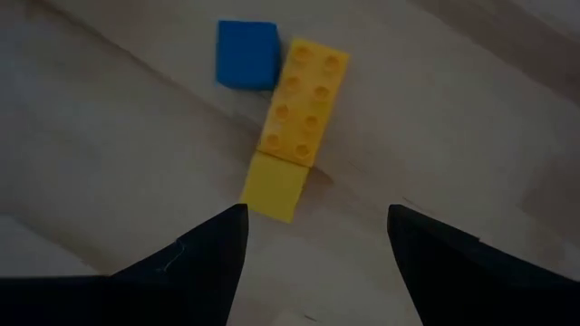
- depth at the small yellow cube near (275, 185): 16 centimeters
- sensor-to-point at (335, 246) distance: 19 centimeters
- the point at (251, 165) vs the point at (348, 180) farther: The point at (348, 180)
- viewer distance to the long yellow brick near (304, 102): 16 centimeters
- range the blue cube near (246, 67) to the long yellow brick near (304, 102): 3 centimeters
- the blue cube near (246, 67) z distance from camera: 15 centimeters
